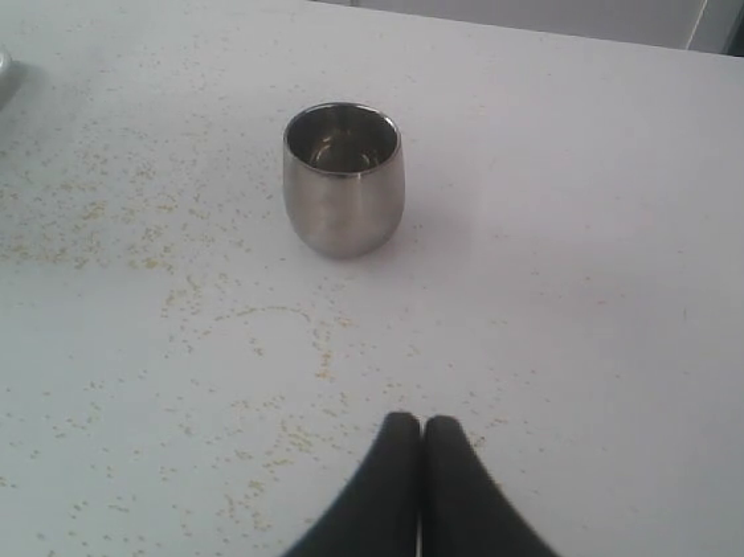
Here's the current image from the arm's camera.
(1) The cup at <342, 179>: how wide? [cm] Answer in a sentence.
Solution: A grasp on the cup at <342, 179> requires a jaw opening of about 7 centimeters.
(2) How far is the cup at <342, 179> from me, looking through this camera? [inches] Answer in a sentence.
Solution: The cup at <342, 179> appears at a camera distance of 14 inches.
